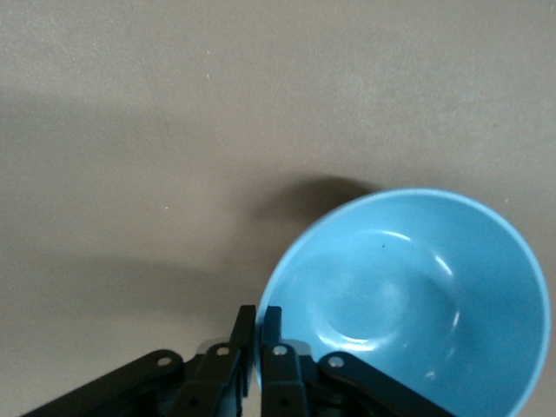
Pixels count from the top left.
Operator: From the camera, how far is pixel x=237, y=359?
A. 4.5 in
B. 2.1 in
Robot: A.
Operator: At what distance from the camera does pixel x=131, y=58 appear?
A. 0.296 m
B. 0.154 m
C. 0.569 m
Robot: B.
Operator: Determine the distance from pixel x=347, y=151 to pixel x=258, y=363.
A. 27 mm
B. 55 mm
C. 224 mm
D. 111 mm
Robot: D.
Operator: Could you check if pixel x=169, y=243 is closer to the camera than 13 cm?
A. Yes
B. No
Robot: B.
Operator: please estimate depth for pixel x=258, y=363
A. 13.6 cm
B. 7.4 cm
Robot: A.
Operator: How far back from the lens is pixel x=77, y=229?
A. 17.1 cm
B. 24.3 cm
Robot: A.
